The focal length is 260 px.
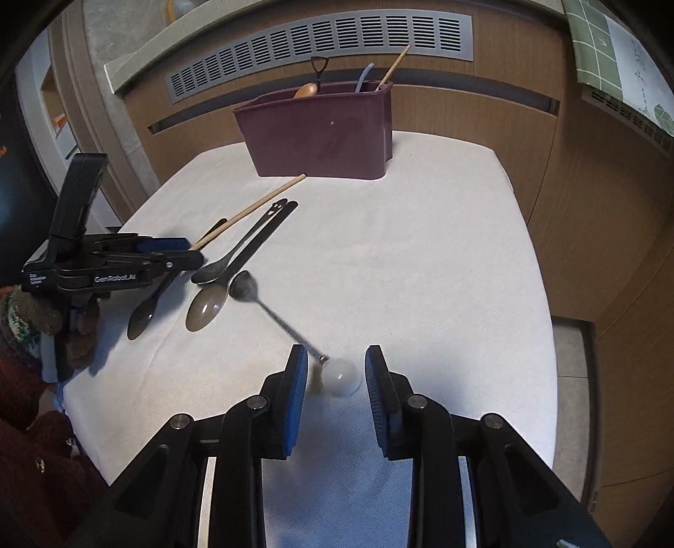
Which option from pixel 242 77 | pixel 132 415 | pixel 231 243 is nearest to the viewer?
pixel 132 415

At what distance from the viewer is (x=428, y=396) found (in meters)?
0.13

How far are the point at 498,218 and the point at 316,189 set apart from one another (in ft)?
0.65

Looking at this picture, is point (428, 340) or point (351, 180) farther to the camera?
point (351, 180)

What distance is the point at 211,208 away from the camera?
299 millimetres

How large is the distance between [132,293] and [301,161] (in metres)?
0.25

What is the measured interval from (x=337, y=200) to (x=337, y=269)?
98 mm

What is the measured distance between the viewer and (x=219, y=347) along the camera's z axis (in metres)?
0.17

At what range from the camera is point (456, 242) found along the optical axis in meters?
0.20

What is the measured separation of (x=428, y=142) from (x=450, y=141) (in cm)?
4.1

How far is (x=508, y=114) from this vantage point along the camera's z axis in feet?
0.87

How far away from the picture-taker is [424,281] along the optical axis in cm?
18.2

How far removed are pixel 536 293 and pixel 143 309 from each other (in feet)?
1.16

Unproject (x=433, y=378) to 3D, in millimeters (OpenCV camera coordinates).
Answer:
(58, 54, 139)

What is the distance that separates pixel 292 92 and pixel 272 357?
0.33 m

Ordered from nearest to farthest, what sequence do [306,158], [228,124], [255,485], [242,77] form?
[255,485]
[306,158]
[242,77]
[228,124]

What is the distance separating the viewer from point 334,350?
0.525 ft

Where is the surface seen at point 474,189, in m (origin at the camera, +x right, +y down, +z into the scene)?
(0.155, -0.108, 0.246)

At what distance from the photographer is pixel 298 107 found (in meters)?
0.23

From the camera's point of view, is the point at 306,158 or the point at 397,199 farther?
the point at 306,158

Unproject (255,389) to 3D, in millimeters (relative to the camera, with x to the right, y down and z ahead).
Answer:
(-51, 65, 149)

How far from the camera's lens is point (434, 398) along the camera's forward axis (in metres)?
0.13
